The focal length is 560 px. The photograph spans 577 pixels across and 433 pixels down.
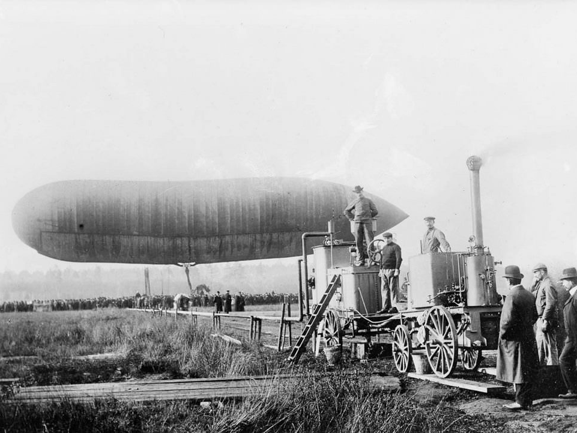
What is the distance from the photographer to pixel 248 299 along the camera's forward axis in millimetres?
58082

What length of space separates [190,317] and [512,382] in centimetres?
1478

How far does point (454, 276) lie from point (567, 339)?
199 centimetres

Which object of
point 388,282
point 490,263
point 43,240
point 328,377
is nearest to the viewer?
point 328,377

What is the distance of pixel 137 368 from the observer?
34.3 feet

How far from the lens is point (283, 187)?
30.1 metres

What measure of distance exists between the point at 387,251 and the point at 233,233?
18854 mm

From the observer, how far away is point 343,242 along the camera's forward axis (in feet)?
43.0

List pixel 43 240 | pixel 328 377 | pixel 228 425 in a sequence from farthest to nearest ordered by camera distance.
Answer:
pixel 43 240 > pixel 328 377 > pixel 228 425

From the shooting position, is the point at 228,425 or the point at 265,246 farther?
the point at 265,246

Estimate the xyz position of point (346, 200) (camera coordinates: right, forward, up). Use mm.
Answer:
(3214, 31399, 902)

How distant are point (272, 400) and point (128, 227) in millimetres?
23607

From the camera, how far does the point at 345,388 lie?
611 centimetres

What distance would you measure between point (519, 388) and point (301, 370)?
3169 millimetres

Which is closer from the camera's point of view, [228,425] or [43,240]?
[228,425]

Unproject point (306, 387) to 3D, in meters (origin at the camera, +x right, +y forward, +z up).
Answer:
(0.20, 6.16, -1.87)

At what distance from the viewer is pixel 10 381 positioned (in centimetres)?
779

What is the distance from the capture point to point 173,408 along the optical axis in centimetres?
604

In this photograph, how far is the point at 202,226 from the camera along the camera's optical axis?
28582 mm

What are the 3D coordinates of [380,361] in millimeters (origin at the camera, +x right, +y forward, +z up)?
(1841, 11216, -2882)

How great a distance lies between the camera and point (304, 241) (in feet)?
41.9

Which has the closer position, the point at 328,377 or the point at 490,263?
the point at 328,377

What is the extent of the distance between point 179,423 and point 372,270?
21.2ft
